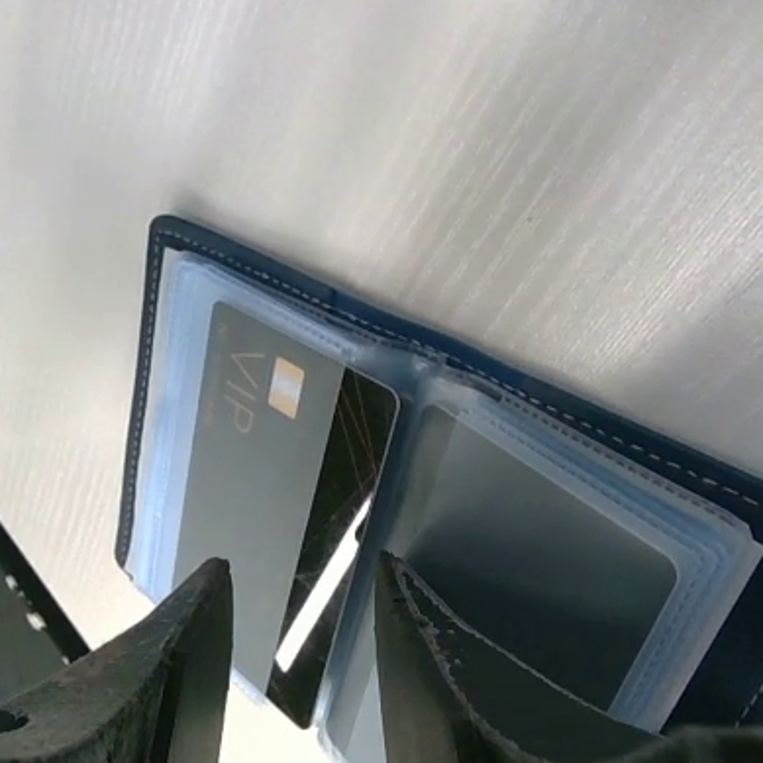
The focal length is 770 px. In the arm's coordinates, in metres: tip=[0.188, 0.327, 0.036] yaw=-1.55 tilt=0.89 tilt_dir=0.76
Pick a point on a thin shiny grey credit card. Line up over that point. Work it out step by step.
Thin shiny grey credit card: pixel (291, 442)
Spot straight below the gripper: (346, 554)
Error right in the image ≈ -0.015 m
Error up in the image ≈ 0.021 m
Image right, in the arm's axes = (cos(yaw), sin(yaw)) = (cos(-1.55), sin(-1.55)) = (0.021, -1.000)
Image up, in the arm's axes = (-sin(yaw), cos(yaw)) = (1.000, 0.021)
Move = error right × image right + error up × image up = -0.015 × (0.021, -1.000) + 0.021 × (1.000, 0.021) = (0.021, 0.015) m
Target = tip + move = (0.188, 0.327) + (0.021, 0.015) = (0.209, 0.342) m
Distance to move = √(0.021² + 0.015²) = 0.026 m
Already lined up (within 0.02 m)? 0.026 ≥ 0.02, so no
